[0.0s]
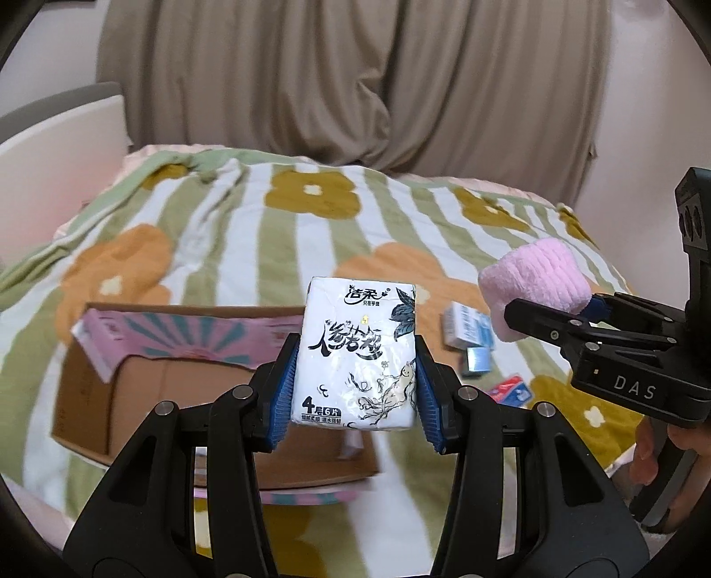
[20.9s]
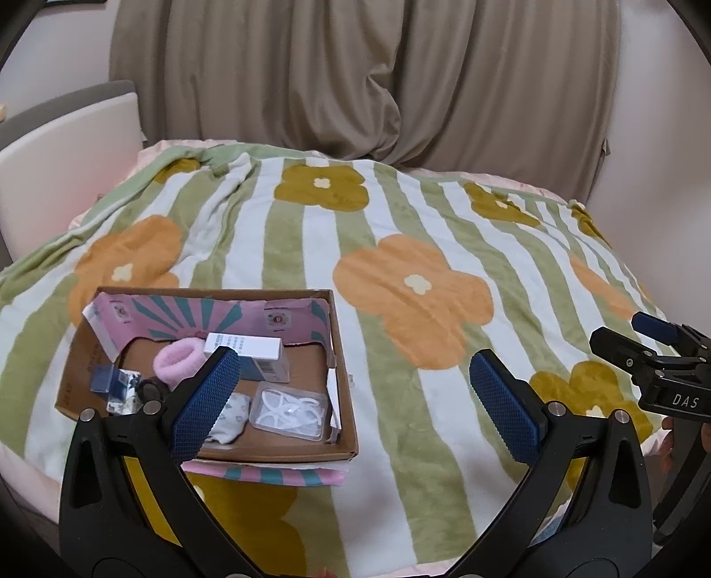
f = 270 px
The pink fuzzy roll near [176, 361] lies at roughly 9.9 inches from the camera.
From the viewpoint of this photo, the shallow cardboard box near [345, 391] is 8.3 inches away.
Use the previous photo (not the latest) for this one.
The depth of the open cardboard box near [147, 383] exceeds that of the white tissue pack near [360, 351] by 5.8 inches.
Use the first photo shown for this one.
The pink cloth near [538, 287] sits 5.3 inches from the camera.
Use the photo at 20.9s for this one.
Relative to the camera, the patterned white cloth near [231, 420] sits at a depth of 9.0 inches.
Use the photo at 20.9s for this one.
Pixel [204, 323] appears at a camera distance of 11.2 inches.
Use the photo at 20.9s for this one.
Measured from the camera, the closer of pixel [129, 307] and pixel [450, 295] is pixel [129, 307].
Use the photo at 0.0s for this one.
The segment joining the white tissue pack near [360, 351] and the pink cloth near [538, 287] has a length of 4.4 inches.
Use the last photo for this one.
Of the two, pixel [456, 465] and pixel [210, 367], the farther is pixel [456, 465].
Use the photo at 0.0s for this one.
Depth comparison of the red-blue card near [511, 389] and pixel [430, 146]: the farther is pixel [430, 146].
